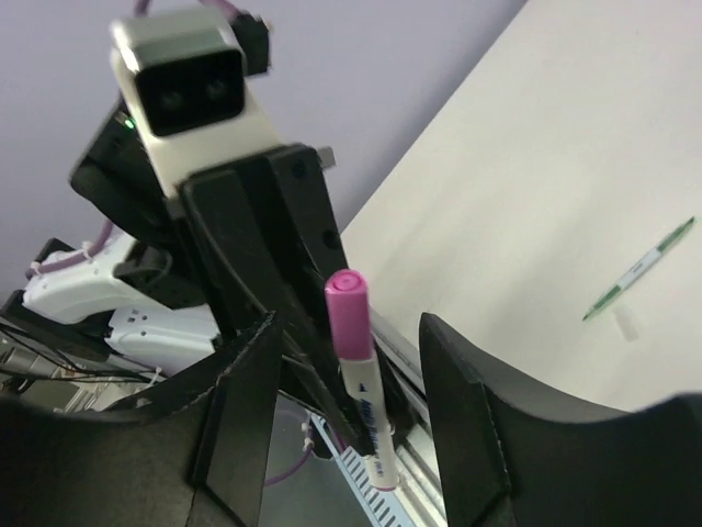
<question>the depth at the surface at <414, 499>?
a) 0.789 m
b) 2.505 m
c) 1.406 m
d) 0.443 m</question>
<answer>d)</answer>
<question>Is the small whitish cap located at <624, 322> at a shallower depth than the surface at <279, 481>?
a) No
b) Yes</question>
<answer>b)</answer>
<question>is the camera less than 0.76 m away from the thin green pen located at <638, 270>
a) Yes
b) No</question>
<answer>a)</answer>
